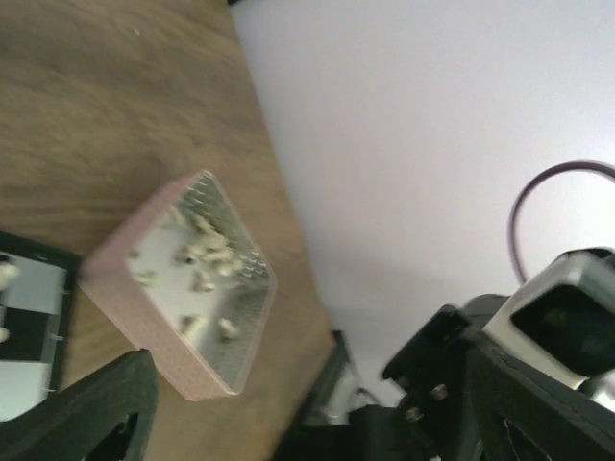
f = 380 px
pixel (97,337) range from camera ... 0.292 meters
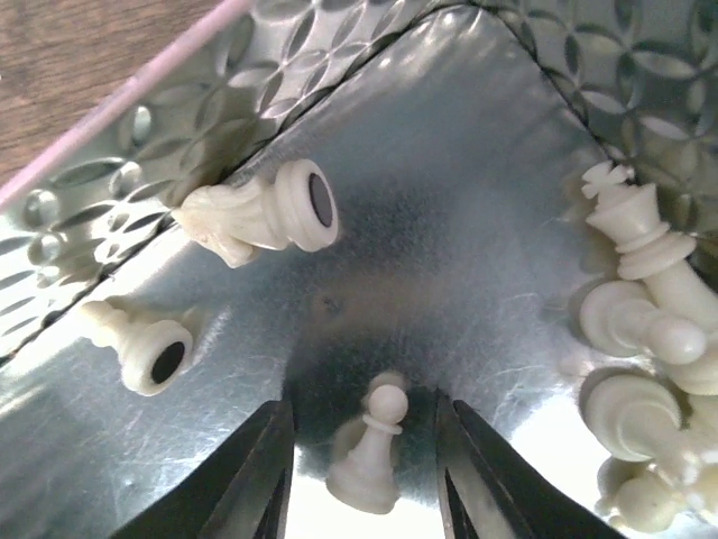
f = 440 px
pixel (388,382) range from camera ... 0.098 meters
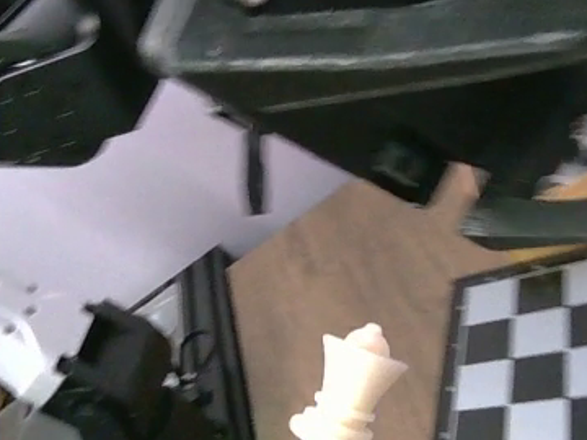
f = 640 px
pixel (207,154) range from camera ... 0.694 meters
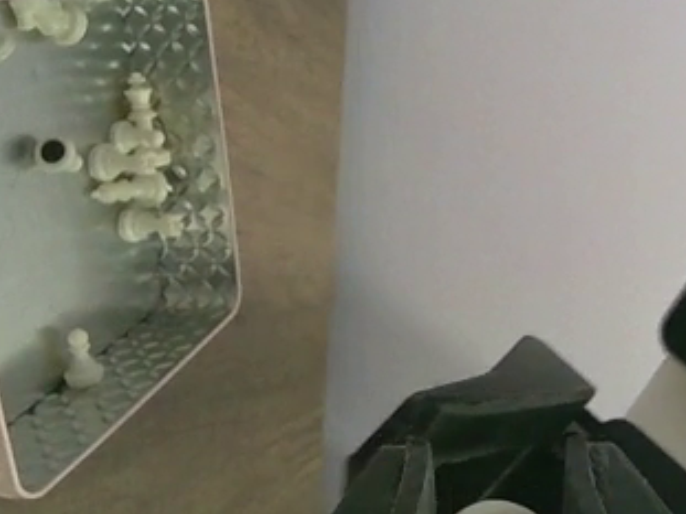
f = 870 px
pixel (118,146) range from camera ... 0.426 meters
